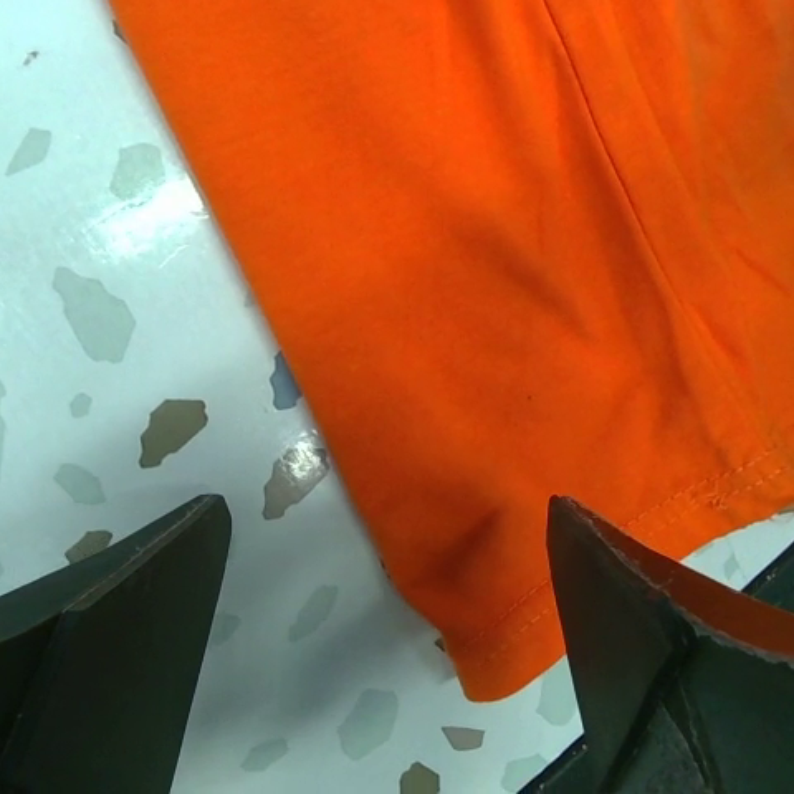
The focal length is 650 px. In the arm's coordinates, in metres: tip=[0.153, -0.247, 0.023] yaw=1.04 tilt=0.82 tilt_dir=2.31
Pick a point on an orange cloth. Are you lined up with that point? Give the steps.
Orange cloth: at (593, 252)
Where the gripper would land if it went straight down: (370, 496)
Offset right in the image ≈ 0.061 m
Offset up in the image ≈ 0.064 m
Image right, in the arm's axes = (cos(yaw), sin(yaw)) = (cos(1.04), sin(1.04)) = (0.506, 0.862)
Image up, in the arm's axes = (-sin(yaw), cos(yaw)) = (-0.862, 0.506)
Move = offset right × image right + offset up × image up = 0.061 × (0.506, 0.862) + 0.064 × (-0.862, 0.506) = (-0.024, 0.085) m
New position = tip + move = (0.153, -0.247) + (-0.024, 0.085) = (0.129, -0.162) m
Distance to move = √((-0.024)² + 0.085²) = 0.088 m
Lined up (within 0.02 m)? 0.088 ≥ 0.02, so no
